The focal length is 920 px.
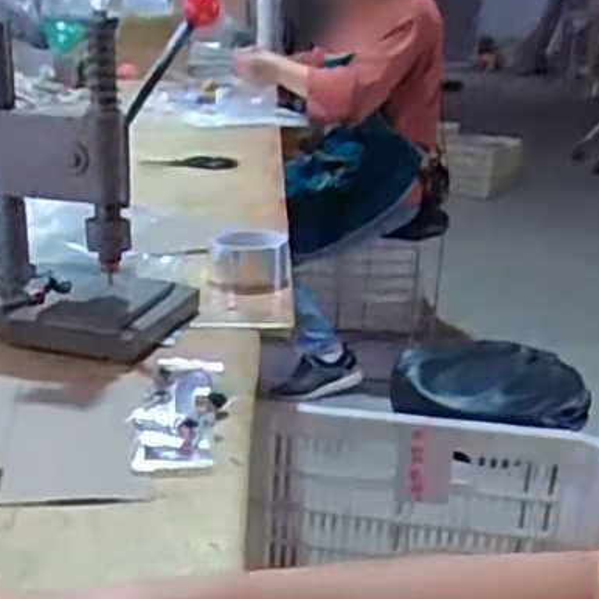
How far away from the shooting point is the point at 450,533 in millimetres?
1012

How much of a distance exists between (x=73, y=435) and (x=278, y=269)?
47.1 cm

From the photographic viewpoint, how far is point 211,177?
5.985 ft

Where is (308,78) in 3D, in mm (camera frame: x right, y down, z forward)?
(20, -599, 2594)

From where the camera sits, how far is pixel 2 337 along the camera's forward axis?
2.899 feet

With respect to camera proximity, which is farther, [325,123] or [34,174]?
[325,123]

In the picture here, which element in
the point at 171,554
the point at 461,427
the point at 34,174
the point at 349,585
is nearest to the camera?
the point at 349,585

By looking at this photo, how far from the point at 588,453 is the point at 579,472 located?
0.023 metres

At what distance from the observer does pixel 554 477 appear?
100.4 centimetres

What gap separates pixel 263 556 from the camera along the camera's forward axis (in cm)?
104.6

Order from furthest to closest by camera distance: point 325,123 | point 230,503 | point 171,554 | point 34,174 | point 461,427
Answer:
point 325,123 → point 461,427 → point 34,174 → point 230,503 → point 171,554

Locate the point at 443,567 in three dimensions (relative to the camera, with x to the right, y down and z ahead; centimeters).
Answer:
(5.9, 11.0, 37.7)

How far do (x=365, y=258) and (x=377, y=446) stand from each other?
1956 mm

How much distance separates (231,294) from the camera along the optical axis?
42.47 inches

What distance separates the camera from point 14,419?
0.730 metres

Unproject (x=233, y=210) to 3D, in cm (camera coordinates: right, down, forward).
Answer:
(-11.3, -15.0, 158.1)

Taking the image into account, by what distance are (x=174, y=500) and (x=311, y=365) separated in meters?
2.007

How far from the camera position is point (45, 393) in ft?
2.567

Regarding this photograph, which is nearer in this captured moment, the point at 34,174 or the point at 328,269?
the point at 34,174

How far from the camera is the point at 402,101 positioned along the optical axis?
2.726 metres

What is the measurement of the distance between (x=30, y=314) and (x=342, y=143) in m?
1.885

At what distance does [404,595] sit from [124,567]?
0.246 metres

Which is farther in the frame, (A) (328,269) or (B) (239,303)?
(A) (328,269)
